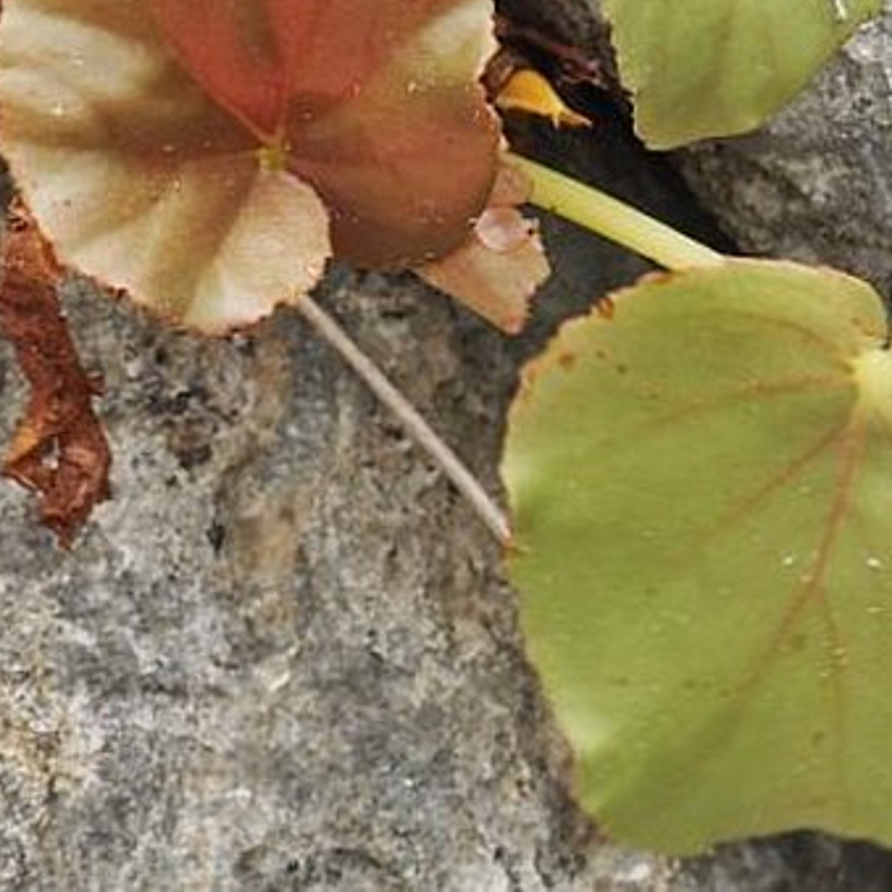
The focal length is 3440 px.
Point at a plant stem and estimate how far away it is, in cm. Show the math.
Pixel: (409, 419)
Edge pixels: (301, 298), (509, 545)
Apparent size = sqrt((509 - 301)**2 + (545 - 298)**2) = 323 px
Physical size ~ 3.0 cm
Distance = focal length * physical size / apparent size = 3440 * 3.0 / 323 = 32.0 cm
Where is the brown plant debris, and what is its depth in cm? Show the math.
Pixel: (53, 385)
Edge pixels: (17, 198), (69, 543)
Apparent size = sqrt((69 - 17)**2 + (543 - 198)**2) = 349 px
Physical size ~ 3.1 cm
Distance = focal length * physical size / apparent size = 3440 * 3.1 / 349 = 30.6 cm
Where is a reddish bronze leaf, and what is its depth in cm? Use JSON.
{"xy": [256, 64], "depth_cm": 28.5}
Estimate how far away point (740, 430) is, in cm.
28.4
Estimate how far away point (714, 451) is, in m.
0.28
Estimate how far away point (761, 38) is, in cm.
30.1
